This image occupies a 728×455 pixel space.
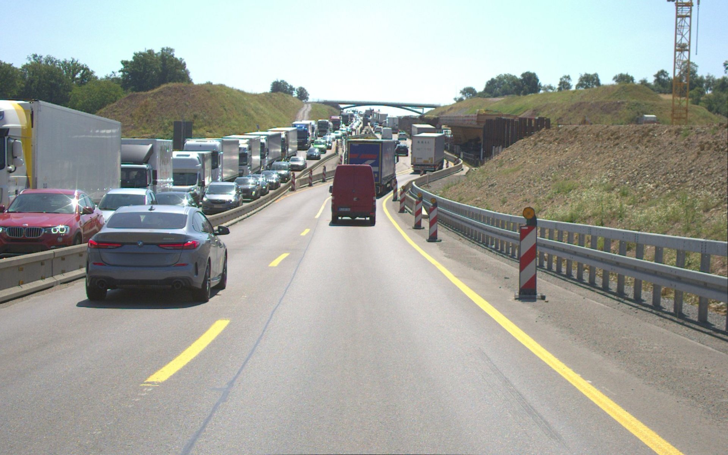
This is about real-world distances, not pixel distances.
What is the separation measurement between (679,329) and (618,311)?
8.07ft

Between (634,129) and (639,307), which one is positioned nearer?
(639,307)

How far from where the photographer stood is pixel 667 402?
34.2 feet

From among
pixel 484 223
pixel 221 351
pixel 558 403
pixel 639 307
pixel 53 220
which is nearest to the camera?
pixel 558 403

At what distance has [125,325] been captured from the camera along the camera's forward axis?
15643 millimetres

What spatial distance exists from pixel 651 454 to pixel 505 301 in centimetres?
1259

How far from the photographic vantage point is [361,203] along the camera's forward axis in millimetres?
55851

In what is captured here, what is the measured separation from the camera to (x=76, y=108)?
38.8m

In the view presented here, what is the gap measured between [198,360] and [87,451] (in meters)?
4.48

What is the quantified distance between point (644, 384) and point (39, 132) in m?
26.1

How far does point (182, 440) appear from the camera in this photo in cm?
842

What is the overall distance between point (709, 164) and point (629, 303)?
28787mm

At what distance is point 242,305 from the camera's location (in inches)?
730

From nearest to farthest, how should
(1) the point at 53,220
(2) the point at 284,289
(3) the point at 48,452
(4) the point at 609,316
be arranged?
(3) the point at 48,452
(4) the point at 609,316
(2) the point at 284,289
(1) the point at 53,220

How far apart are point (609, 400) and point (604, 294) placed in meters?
12.7

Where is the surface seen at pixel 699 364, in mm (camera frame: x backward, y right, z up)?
(-13115, 3415, -1417)

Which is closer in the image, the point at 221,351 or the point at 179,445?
the point at 179,445

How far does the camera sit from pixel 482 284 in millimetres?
24384

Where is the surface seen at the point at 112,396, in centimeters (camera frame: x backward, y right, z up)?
(-1012, -194, -134)

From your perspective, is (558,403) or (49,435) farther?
(558,403)

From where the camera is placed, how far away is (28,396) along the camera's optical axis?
10.0 m

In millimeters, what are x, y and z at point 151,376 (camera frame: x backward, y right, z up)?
(-11271, -1827, -1321)

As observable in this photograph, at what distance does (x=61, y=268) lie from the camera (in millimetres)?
21725
